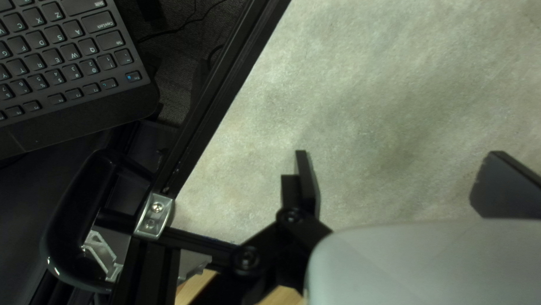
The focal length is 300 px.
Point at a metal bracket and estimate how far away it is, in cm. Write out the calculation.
Position in the image: (154, 215)
Edge pixels: (145, 237), (164, 195)
Span in the image = sqrt((164 - 145)^2 + (237 - 195)^2) = 46 px
Real span ≈ 3.4 cm
Distance from the camera = focal length * real span / span in the image = 300 * 3.4 / 46 = 22.2 cm
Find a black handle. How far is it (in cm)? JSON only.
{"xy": [73, 209], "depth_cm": 26.9}
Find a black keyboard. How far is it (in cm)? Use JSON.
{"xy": [62, 62], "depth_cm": 31.6}
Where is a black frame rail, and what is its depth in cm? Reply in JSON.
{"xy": [219, 102], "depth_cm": 20.5}
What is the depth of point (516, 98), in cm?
25.2
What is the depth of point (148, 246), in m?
0.23
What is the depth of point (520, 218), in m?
0.12
